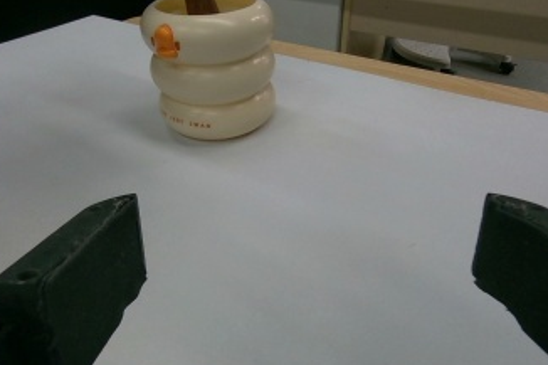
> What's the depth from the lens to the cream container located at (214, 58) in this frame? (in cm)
approx. 26.1cm
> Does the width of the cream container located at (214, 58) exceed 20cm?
no
